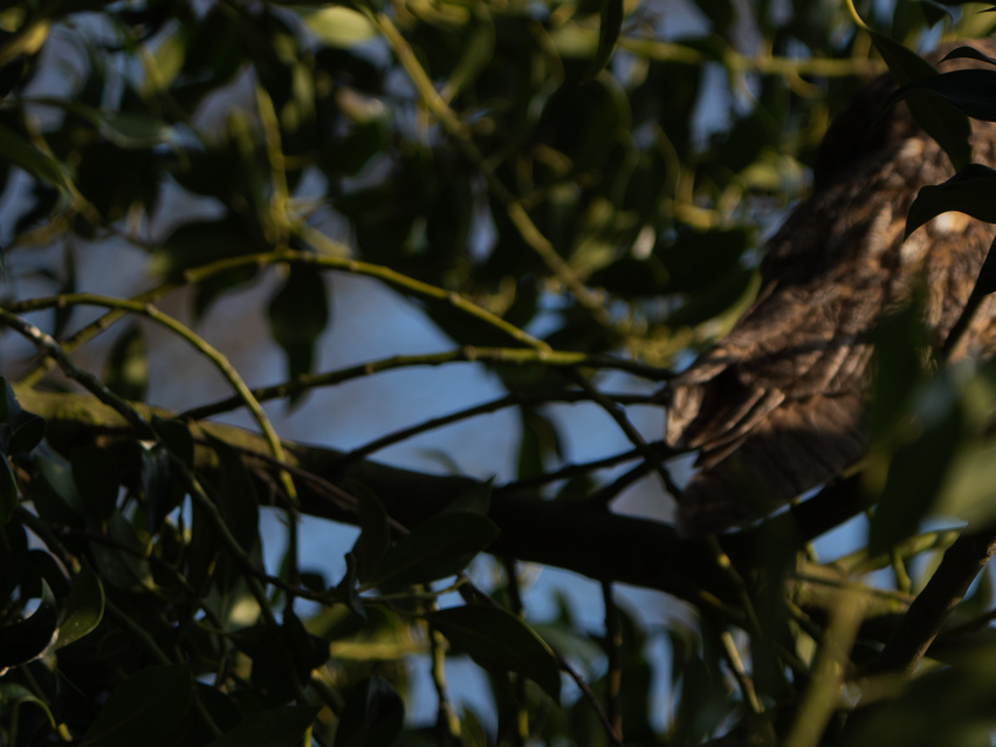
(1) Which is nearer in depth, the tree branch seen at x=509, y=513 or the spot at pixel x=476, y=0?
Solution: the tree branch seen at x=509, y=513
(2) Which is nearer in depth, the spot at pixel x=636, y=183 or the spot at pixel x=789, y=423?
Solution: the spot at pixel x=789, y=423
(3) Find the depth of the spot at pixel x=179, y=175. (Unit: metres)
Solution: 1.35 metres
